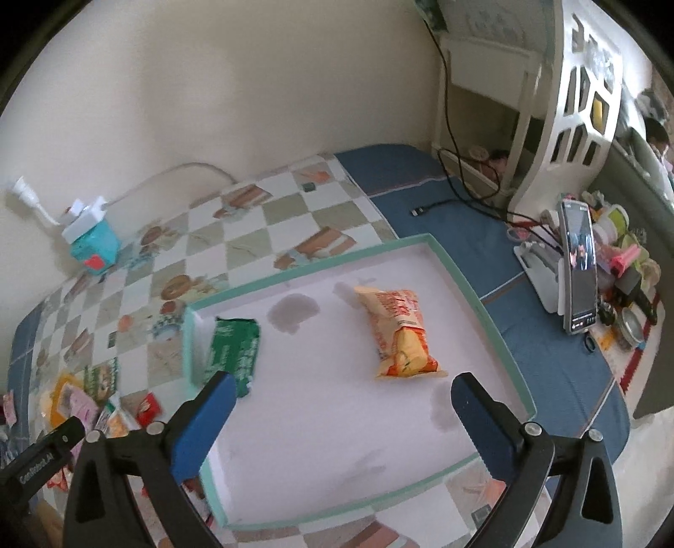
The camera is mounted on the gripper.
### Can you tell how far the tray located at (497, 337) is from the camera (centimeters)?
about 21.5 centimeters

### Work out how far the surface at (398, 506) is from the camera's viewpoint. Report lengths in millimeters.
about 163 millimeters

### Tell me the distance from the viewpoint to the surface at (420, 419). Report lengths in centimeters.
about 20.5 centimeters

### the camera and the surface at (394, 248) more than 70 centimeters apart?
no

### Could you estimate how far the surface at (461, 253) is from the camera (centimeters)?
about 30.8 centimeters

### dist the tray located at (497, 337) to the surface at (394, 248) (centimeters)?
about 15.0 centimeters

